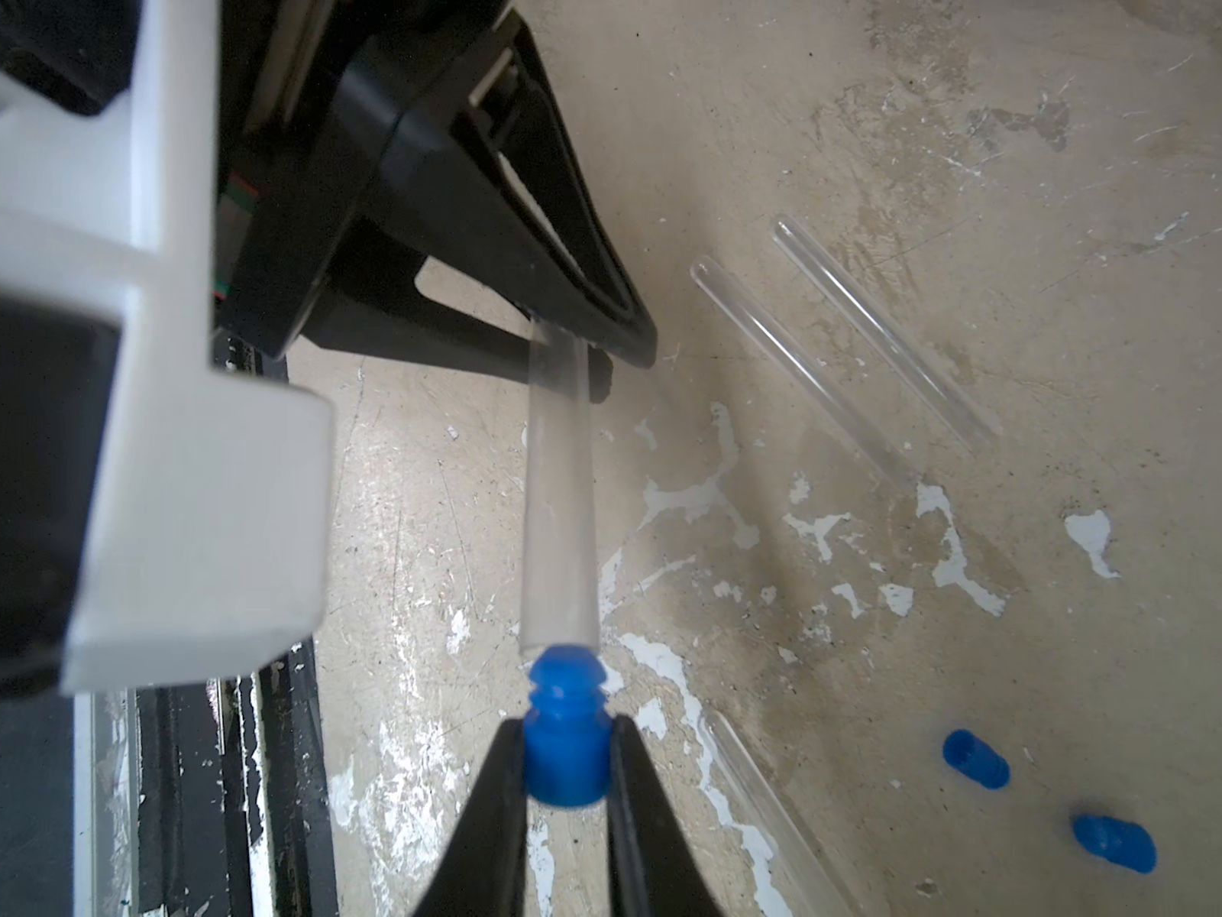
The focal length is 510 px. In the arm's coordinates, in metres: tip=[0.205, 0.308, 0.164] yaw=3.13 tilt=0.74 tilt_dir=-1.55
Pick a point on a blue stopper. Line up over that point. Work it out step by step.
Blue stopper: at (564, 746)
Where the gripper would land: (563, 749)
Error right in the image ~ 0.000 m
Error up in the image ~ 0.003 m
Image right, in the arm's axes = (cos(yaw), sin(yaw)) = (cos(3.13), sin(3.13)) = (-1.000, 0.012)
Image up, in the arm's axes = (-sin(yaw), cos(yaw)) = (-0.012, -1.000)
Move = error right * image right + error up * image up = 0.000 * (-1.000, 0.012) + 0.003 * (-0.012, -1.000) = (0.000, -0.003) m
Goal = tip + move = (0.205, 0.308) + (0.000, -0.003) = (0.205, 0.305) m
Length of the move = sqrt(0.000**2 + (-0.003)**2) = 0.003 m
Lined up before moving (within 0.02 m)? 0.003 < 0.02, so yes
